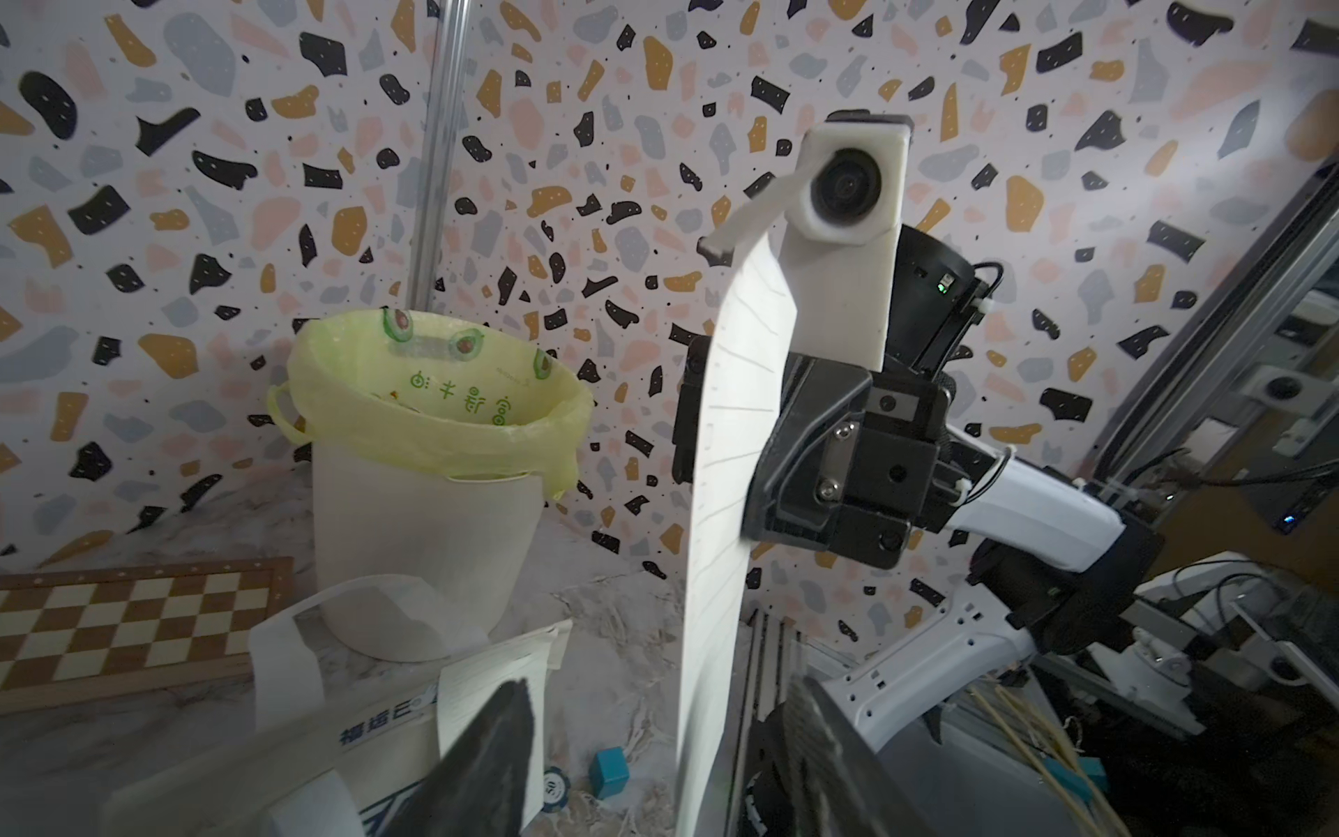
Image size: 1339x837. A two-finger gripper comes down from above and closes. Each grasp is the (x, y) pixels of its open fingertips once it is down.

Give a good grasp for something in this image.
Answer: [[591, 750], [626, 807]]

